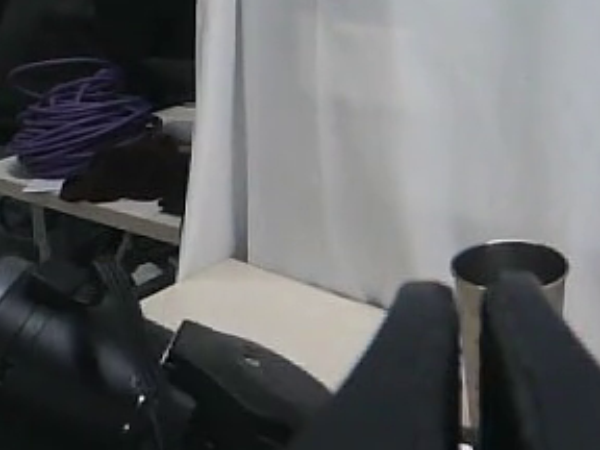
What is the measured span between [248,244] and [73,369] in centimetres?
73.6

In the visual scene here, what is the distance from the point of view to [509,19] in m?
0.81

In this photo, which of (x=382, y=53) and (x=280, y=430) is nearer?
(x=280, y=430)

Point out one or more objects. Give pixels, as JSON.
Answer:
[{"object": "cup", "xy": [511, 267]}]

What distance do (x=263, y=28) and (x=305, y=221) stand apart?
19.7 centimetres

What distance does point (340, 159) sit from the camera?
0.98m

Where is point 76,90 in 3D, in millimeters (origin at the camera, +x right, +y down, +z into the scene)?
(-310, -189, 1474)

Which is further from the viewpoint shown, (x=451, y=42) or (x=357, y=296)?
(x=357, y=296)

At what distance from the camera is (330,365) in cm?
91.8

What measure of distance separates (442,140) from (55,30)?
3.005 ft

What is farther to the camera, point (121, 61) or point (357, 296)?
point (121, 61)

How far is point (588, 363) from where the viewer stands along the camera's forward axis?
0.09 metres

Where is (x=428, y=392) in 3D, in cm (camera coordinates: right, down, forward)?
(1.1, 1.4, 9.0)

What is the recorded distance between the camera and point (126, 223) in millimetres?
1317

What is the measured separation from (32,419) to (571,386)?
0.31m

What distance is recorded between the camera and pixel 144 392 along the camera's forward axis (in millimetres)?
375

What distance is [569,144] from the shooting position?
2.666ft

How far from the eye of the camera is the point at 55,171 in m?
1.43
